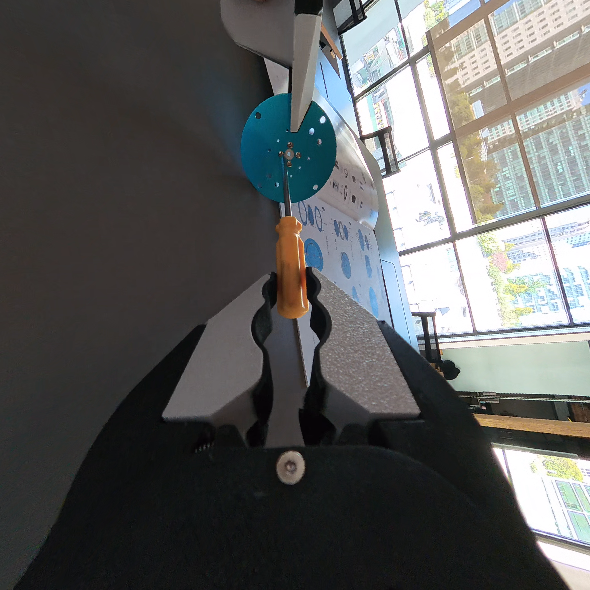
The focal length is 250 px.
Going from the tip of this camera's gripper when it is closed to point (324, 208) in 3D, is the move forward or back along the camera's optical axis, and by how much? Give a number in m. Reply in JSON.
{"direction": "forward", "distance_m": 0.170}

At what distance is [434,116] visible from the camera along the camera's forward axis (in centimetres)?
316.0

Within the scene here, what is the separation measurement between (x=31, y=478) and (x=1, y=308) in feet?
0.206

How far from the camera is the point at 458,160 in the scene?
9.752ft

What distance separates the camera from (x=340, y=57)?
218.5 cm

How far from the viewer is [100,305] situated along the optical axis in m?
0.115

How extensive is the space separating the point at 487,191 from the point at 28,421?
381.8 centimetres

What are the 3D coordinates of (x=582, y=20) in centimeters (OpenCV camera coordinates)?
(274.5, -262.2, 236.6)

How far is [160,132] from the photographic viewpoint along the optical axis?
15.6cm

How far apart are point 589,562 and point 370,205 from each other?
4366 mm

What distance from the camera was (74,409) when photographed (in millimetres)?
101

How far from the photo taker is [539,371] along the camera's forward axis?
2.262 metres

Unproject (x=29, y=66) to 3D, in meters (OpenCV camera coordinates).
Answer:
(-0.119, -0.103, 0.111)

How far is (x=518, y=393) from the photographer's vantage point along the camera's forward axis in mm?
2379

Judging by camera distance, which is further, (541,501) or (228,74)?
(541,501)

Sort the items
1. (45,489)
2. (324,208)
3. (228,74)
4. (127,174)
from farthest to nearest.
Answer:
(324,208) → (228,74) → (127,174) → (45,489)

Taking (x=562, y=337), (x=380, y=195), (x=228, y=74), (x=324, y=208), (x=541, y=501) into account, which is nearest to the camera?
(x=228, y=74)

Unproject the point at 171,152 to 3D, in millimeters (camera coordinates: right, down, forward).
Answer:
(-80, -92, 161)

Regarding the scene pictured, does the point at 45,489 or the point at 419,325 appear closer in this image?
the point at 45,489

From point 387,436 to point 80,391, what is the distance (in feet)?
0.397

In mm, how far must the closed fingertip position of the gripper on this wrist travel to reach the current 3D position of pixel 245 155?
118

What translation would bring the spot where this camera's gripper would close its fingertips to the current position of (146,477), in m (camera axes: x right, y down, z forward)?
(-0.030, 0.051, -0.101)

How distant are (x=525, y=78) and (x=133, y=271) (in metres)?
4.226

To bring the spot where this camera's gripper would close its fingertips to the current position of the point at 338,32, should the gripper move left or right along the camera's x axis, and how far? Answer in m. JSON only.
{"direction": "right", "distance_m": 0.400}

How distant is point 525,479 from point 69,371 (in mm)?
4220

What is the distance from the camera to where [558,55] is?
2470mm

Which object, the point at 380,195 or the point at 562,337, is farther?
the point at 562,337
